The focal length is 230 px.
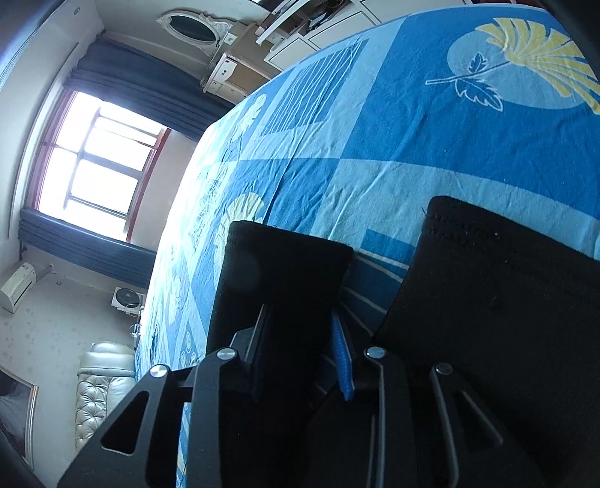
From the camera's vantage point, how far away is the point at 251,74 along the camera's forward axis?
1.61m

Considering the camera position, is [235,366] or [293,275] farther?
[293,275]

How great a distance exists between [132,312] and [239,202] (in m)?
2.64

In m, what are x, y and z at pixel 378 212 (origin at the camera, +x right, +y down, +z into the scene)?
(0.040, -0.021, 0.115)

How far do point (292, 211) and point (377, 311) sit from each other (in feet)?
0.35

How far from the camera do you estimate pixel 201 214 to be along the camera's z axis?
1.495 ft

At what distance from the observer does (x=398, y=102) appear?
120mm

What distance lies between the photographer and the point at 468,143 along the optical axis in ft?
0.26

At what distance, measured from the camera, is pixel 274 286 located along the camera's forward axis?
11.3 centimetres

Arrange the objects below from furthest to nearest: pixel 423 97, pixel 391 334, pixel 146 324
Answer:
pixel 146 324 > pixel 423 97 > pixel 391 334

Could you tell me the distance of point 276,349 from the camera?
0.370 ft

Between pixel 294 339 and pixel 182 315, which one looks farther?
pixel 182 315

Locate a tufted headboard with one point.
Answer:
(101, 394)

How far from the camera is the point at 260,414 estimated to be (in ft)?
0.33

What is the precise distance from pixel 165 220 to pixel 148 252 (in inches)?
18.17

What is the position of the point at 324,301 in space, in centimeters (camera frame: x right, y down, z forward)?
(1.1, 2.5, 11.5)

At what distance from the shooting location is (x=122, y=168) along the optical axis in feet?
6.91

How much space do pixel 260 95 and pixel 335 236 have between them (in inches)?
18.05
